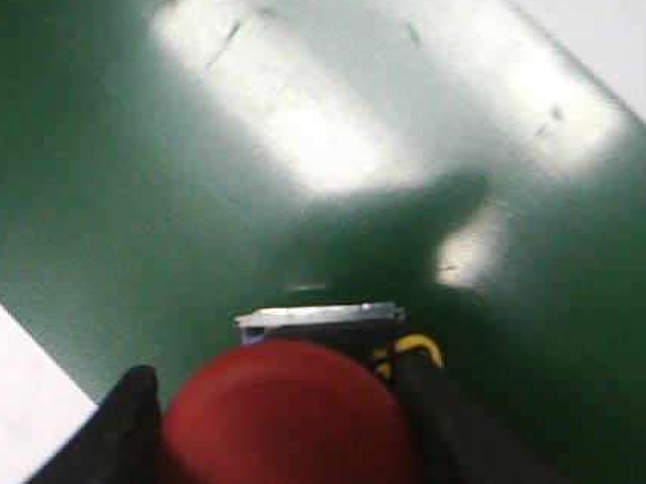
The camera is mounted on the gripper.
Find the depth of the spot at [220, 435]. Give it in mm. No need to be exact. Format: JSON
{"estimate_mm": 92}
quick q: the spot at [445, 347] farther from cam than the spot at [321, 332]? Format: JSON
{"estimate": true}
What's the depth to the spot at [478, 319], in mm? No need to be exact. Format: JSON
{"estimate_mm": 177}
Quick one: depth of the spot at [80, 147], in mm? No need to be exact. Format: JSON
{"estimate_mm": 181}
